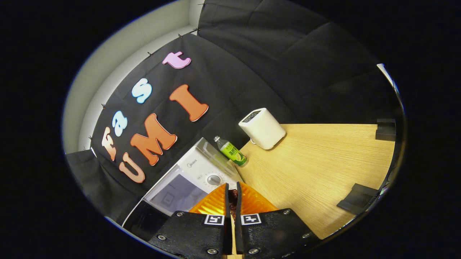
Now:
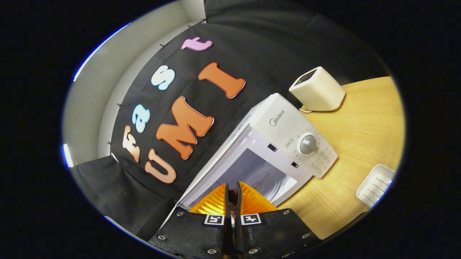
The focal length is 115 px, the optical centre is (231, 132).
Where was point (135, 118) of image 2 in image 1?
[115, 122]
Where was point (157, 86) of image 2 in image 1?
[135, 98]
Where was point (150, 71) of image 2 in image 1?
[132, 81]
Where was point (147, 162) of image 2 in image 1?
[122, 162]
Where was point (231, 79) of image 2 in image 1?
[196, 104]
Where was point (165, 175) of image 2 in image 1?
[136, 176]
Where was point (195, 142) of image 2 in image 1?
[161, 153]
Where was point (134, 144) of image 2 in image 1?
[111, 145]
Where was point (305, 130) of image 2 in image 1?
[211, 172]
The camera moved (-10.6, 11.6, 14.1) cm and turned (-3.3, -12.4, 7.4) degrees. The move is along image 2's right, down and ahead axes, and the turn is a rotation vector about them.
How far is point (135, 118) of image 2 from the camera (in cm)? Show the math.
Same point in image 1: (115, 122)
Lens distortion: too large to triangulate
Depth ~ 72.3 cm
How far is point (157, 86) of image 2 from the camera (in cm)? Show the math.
Same point in image 1: (135, 98)
Lens distortion: too large to triangulate
Depth ~ 67.1 cm
